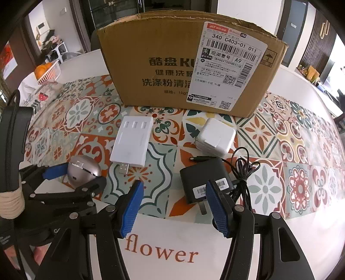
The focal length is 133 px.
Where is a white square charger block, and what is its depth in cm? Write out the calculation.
Location: (216, 136)
Edge pixels: (198, 133), (232, 143)
Apparent span = √((232 − 198)² + (143 − 133)²) = 35 px
True span ≈ 4.5 cm
Depth = focal length × true span / apparent span = 133 × 4.5 / 35 = 17.1 cm
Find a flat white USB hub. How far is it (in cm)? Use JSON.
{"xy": [132, 141], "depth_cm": 17.4}
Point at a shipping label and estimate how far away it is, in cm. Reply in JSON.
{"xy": [223, 68], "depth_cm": 13.3}
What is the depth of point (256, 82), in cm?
13.7
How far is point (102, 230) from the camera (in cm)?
5.4
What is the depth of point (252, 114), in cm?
19.8
